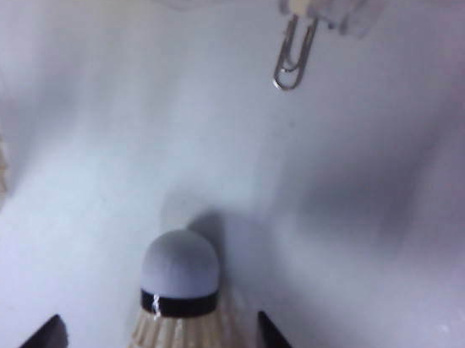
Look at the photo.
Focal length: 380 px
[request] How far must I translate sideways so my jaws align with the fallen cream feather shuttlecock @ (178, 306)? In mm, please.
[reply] right: 2 mm
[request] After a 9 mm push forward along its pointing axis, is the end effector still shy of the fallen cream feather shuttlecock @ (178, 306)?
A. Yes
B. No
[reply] A
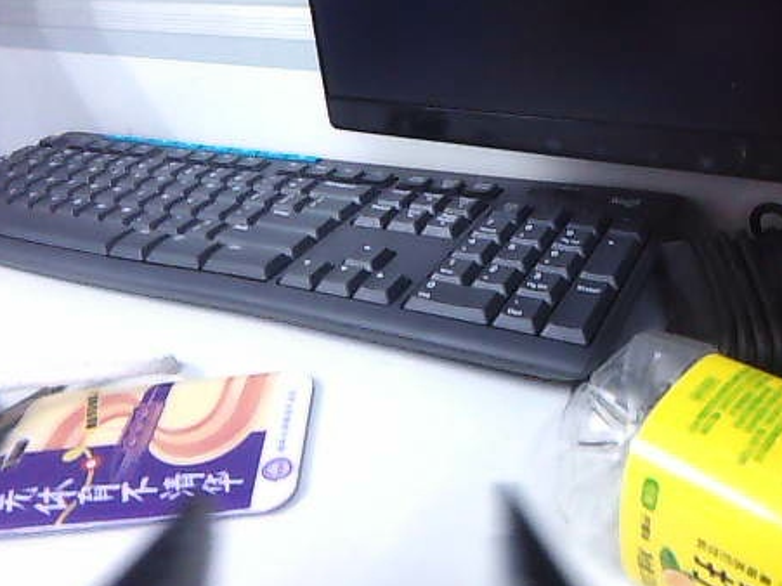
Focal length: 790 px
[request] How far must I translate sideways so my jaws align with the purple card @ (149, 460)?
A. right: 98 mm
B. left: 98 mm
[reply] B
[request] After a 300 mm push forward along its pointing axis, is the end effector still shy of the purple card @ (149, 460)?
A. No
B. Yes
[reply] A
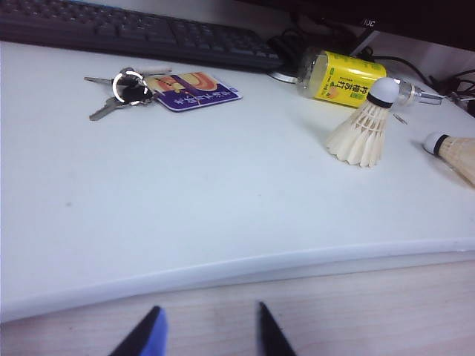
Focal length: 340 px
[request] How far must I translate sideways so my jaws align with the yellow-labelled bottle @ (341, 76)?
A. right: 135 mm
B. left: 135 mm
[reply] A
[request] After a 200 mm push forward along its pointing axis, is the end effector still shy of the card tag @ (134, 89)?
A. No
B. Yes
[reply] B
